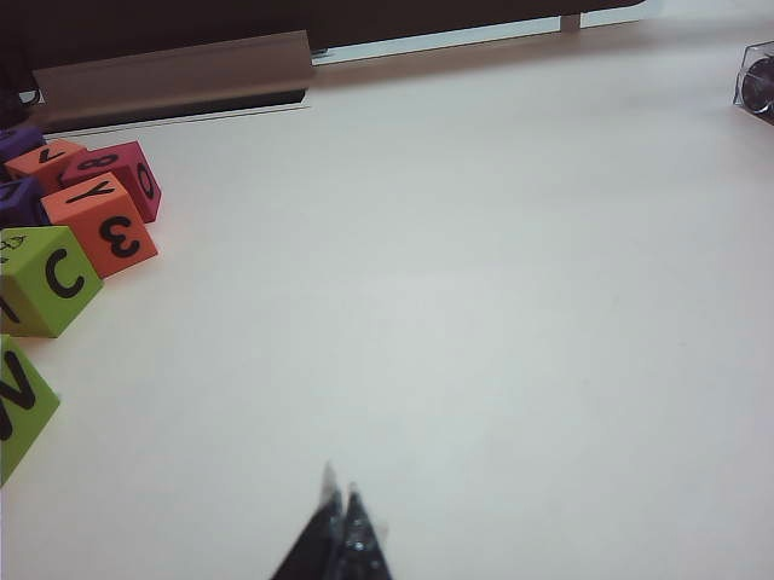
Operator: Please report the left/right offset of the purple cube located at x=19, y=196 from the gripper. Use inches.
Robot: left: 10.5
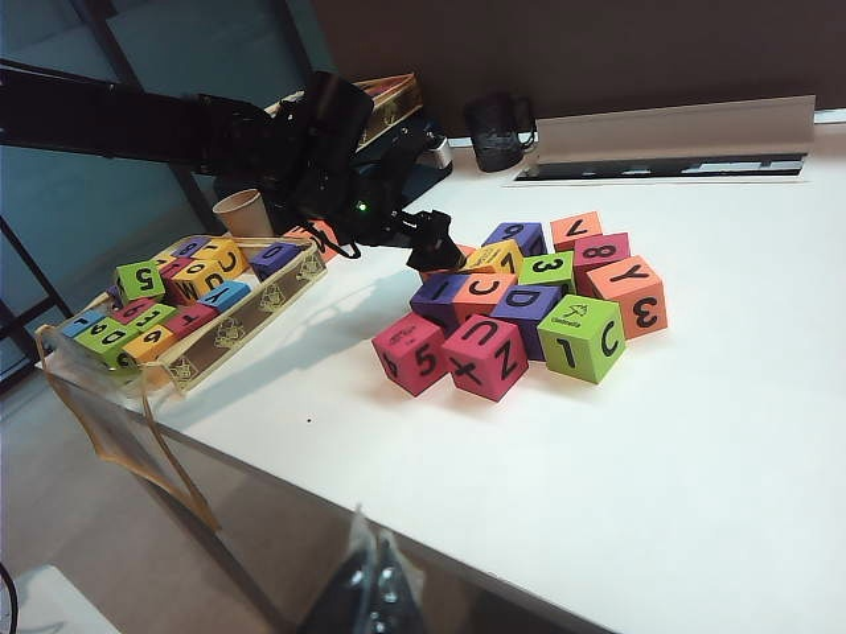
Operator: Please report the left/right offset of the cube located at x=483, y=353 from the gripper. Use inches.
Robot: right: 1.8
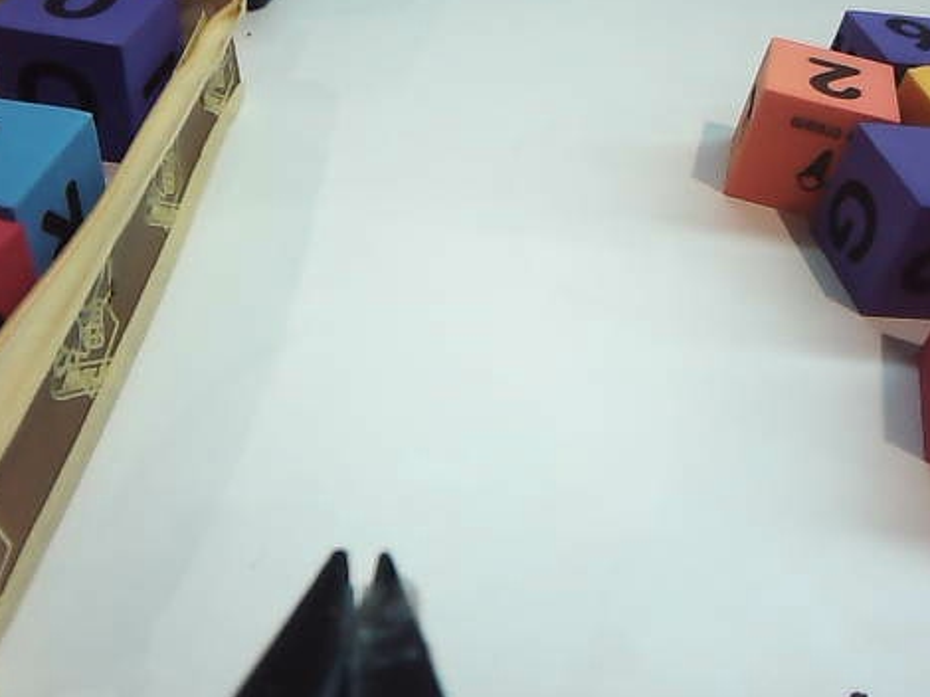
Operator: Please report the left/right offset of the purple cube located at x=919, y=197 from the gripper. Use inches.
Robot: right: 6.4
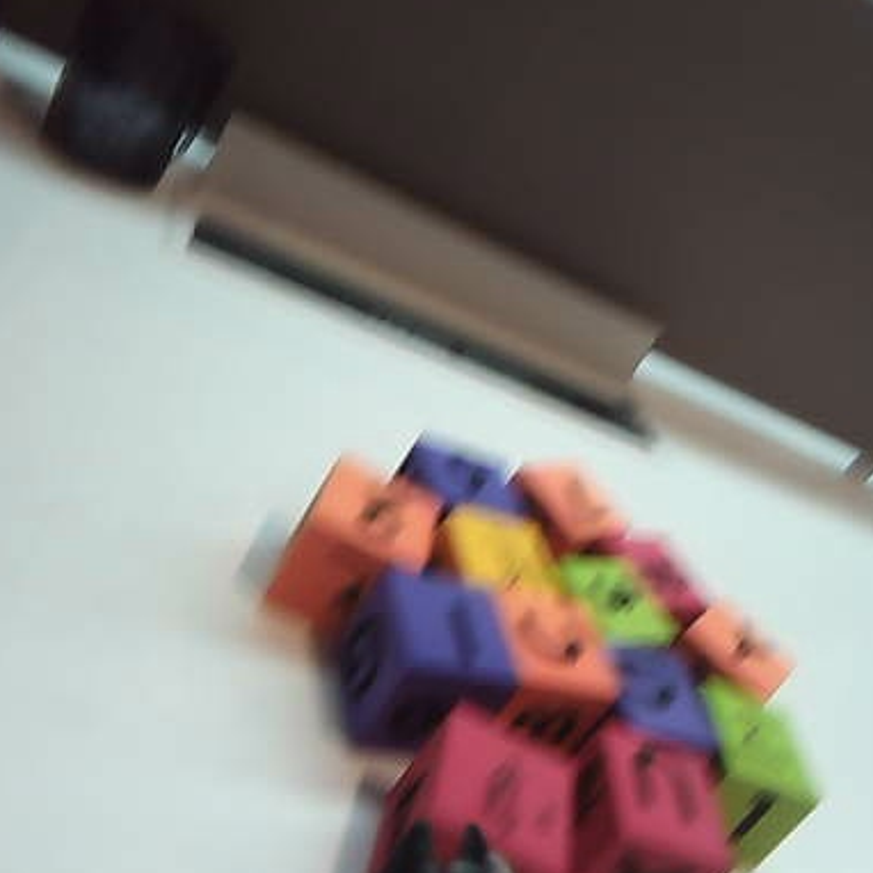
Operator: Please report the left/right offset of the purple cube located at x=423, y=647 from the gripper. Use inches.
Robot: left: 1.5
